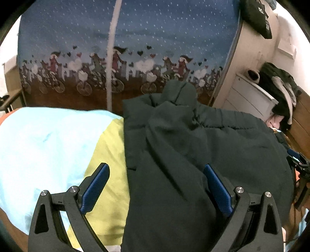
Any idea how far the point at [166, 29] is from the point at [81, 43] (millimeters)?
Answer:
420
What depth does the camera see the point at [146, 36] at (millimeters)?
Answer:
443
Nearer to camera: the point at [81, 43], or the point at [195, 54]?
Answer:
point at [81, 43]
